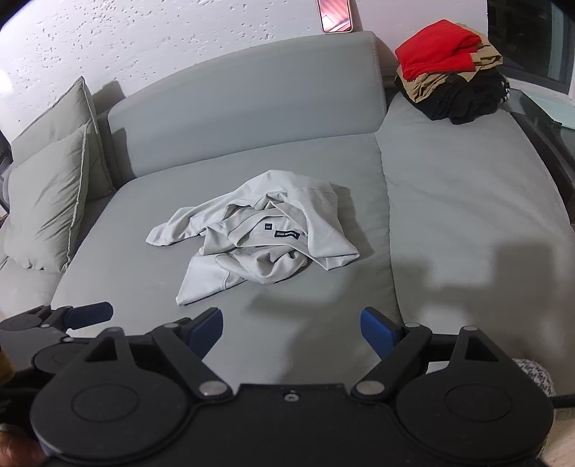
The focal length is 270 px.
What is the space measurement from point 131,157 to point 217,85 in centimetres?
39.8

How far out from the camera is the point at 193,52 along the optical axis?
61.2 centimetres

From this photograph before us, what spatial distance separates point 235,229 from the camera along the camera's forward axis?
16.50 inches

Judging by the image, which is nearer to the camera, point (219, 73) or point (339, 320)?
point (339, 320)

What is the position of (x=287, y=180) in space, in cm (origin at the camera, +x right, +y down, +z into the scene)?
(-0.9, -10.8, 39.9)

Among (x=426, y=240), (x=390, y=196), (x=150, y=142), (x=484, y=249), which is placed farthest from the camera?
(x=150, y=142)

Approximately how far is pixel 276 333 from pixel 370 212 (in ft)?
0.84

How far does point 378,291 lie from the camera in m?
0.34

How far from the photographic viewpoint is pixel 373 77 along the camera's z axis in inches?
20.18

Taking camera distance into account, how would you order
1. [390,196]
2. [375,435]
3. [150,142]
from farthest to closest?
[150,142], [390,196], [375,435]

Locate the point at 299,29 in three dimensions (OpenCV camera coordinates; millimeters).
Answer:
(17, -593, 539)

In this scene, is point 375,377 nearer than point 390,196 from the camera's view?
Yes

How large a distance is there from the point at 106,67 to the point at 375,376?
1138mm

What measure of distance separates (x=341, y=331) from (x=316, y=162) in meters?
0.38

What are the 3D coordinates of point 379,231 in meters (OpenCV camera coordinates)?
(0.138, -0.032, 0.415)

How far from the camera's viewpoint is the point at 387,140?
1.673 feet

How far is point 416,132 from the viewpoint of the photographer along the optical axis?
0.45 metres

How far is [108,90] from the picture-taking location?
0.70 m

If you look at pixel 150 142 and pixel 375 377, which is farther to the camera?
pixel 150 142

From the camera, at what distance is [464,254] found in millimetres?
284

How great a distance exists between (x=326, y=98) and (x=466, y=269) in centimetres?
50.2

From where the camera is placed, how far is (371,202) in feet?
1.51

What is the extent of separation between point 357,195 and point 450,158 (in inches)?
7.32
